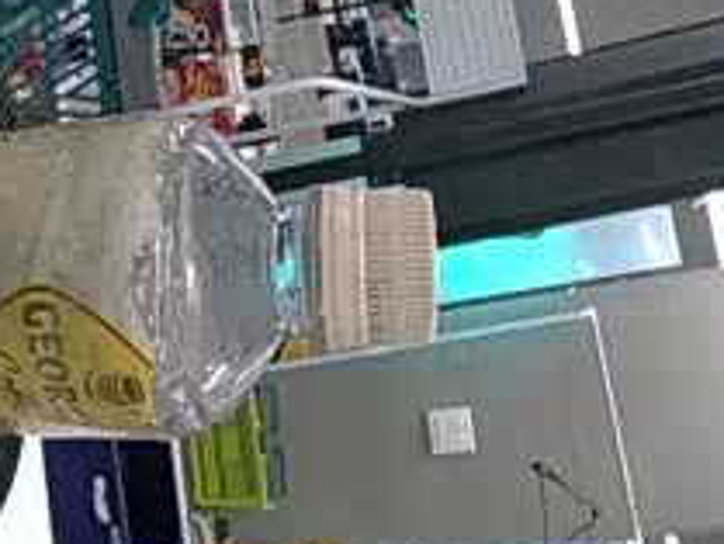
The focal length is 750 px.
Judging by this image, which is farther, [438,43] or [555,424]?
[555,424]

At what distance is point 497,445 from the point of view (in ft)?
6.61

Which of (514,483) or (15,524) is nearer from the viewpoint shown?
(15,524)

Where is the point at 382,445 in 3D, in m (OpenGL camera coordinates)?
(0.051, -0.473, -2.059)

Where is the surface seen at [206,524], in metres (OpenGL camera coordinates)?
(-0.408, -0.658, -1.913)

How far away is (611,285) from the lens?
83.25 inches

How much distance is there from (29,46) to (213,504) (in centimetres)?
156.2

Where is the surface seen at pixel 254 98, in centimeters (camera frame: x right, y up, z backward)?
(-19.8, 31.4, -136.0)

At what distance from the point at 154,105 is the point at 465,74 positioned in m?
1.15

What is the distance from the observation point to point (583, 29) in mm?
5613

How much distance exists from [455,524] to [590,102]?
116.3 centimetres

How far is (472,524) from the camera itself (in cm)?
202.3

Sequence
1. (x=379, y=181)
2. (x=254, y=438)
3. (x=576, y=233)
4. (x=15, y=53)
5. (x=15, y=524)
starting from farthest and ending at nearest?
(x=576, y=233)
(x=254, y=438)
(x=379, y=181)
(x=15, y=524)
(x=15, y=53)

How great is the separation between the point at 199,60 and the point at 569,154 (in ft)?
2.59

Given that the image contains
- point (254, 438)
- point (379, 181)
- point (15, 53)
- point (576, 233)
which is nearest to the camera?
point (15, 53)

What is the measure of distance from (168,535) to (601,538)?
1.11 m

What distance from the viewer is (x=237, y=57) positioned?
1.40 meters

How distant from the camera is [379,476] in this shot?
2061mm

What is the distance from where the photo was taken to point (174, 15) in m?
1.59

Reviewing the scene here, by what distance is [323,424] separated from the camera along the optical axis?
2078 mm

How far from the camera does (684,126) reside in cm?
149.4

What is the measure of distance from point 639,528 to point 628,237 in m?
0.78

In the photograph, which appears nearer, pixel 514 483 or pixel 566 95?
pixel 566 95
